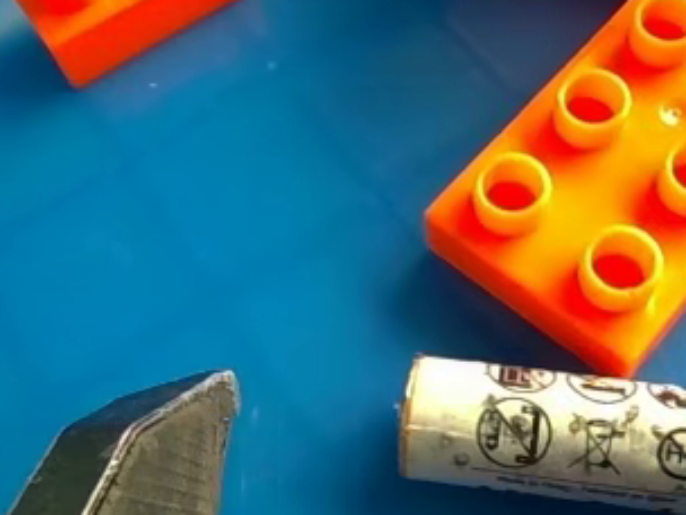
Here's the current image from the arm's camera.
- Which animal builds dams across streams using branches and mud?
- The beaver
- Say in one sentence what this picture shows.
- A close-up shows orange toy bricks and a white cylindrical battery on a blue surface, with a dark gripper finger at the lower left.
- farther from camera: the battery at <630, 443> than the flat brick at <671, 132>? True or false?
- false
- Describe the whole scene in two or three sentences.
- An orange toy brick with hollow round studs is on the right, and part of another orange piece shows at the top left. Below the brick on the right lies a white battery printed with dark symbols, including a crossed-out bin. A dark gripper finger reaches in from the lower left, over a smooth blue surface.
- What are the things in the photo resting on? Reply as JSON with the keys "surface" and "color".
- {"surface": "smooth, slightly shiny flat surface", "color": "blue"}
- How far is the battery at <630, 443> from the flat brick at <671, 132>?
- 4 centimetres
